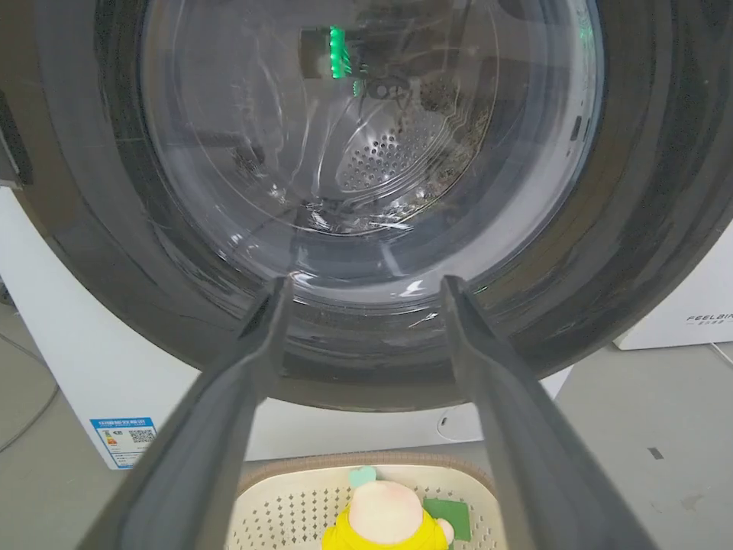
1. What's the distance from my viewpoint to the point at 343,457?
15.6 inches
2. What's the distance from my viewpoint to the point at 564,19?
10.2 inches
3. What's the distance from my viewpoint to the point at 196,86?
10.6 inches
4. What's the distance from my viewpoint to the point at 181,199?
11.7 inches
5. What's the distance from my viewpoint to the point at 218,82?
10.8 inches
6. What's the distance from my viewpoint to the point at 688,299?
26.7 inches
